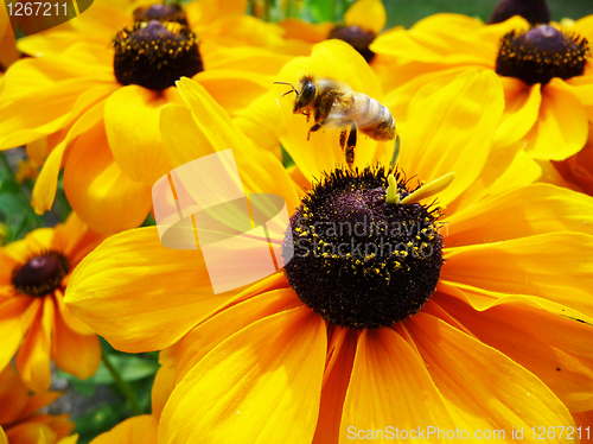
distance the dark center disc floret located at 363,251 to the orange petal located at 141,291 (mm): 26
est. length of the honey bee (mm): 16
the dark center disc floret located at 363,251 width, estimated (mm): 18
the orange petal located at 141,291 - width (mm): 14
